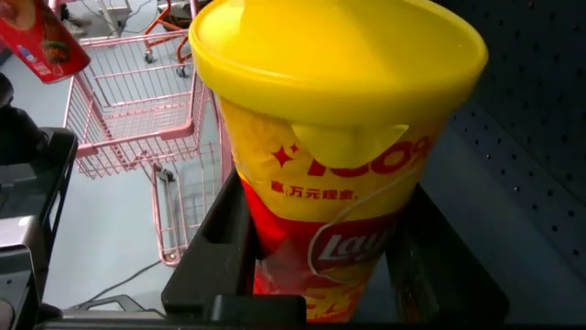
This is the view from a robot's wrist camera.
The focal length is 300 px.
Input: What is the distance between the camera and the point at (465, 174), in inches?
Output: The point at (465, 174) has a depth from the camera of 13.9 inches.
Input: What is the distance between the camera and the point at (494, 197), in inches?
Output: The point at (494, 197) has a depth from the camera of 13.1 inches.
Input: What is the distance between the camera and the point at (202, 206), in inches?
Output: The point at (202, 206) has a depth from the camera of 53.6 inches.
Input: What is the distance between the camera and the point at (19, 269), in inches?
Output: The point at (19, 269) has a depth from the camera of 16.9 inches.
